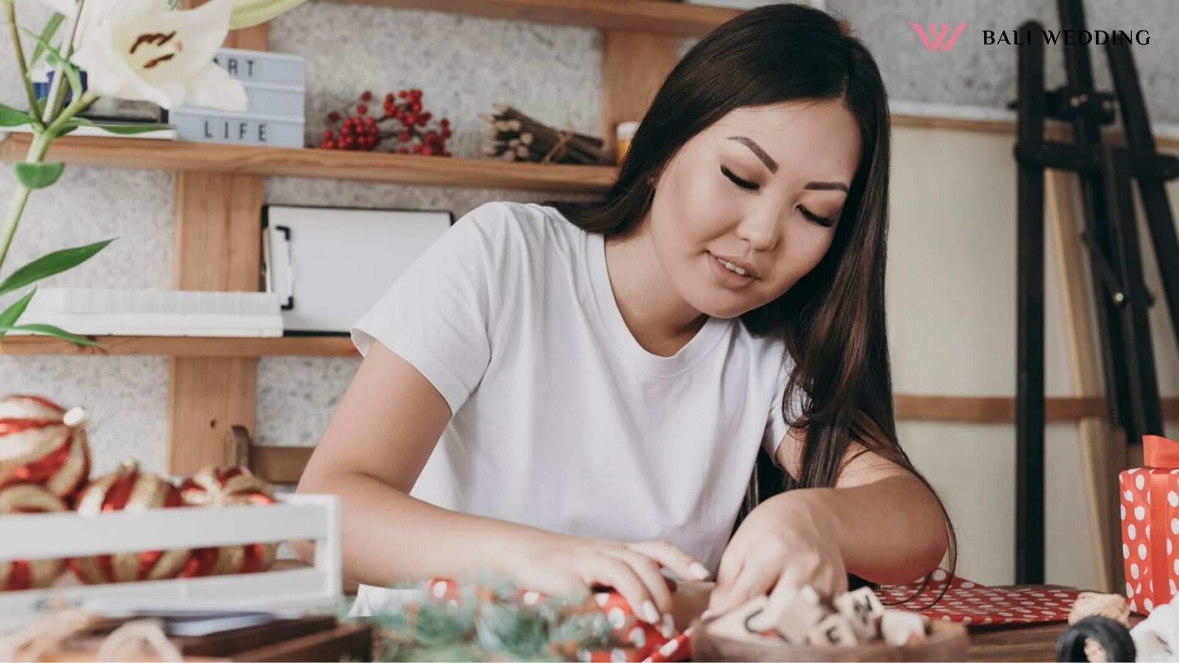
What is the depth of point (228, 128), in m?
2.027
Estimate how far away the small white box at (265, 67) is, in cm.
204.9
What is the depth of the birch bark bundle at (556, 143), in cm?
224.6
